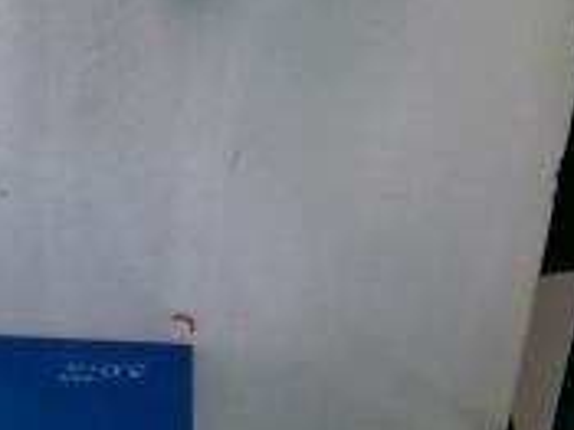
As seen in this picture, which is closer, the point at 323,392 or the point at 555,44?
the point at 555,44

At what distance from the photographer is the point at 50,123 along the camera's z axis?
0.276 metres

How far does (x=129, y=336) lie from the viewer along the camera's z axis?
0.303m

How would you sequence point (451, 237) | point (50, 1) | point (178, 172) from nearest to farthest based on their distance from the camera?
point (50, 1), point (178, 172), point (451, 237)

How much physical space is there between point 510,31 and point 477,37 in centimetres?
1.2

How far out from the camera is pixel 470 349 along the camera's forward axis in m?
0.327

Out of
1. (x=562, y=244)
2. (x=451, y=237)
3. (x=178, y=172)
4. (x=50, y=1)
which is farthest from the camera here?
(x=562, y=244)

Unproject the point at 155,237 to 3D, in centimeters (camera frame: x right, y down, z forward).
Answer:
(-5.5, 1.0, 29.4)

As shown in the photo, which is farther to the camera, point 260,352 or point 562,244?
point 562,244

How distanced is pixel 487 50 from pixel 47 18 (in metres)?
0.167

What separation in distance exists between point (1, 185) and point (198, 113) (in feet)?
0.280

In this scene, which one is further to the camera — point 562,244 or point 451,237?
point 562,244

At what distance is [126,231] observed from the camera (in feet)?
0.956

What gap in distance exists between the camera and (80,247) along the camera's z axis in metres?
0.290

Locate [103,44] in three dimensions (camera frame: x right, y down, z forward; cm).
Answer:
(-7.1, -6.5, 27.2)

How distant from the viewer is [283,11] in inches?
11.00

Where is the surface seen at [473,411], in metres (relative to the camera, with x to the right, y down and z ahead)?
(0.083, 0.090, 0.335)

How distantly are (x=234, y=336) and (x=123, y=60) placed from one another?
12.5 centimetres

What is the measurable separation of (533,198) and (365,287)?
7.5 centimetres

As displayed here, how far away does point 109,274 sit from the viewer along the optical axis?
11.61 inches

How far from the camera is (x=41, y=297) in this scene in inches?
11.53

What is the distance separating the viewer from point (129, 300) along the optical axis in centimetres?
29.9

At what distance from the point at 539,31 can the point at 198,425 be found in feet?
0.696
